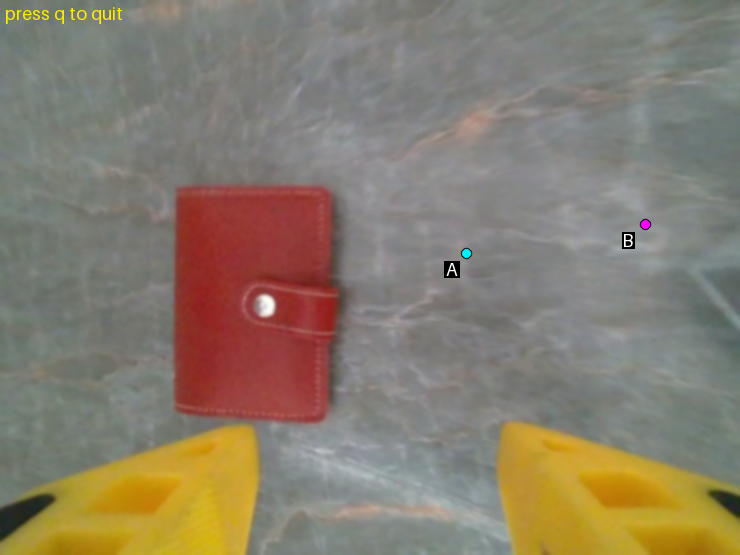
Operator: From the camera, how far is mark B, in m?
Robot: ~0.171m.
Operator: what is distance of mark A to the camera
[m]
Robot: ~0.190m.
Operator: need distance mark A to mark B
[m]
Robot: ~0.068m.
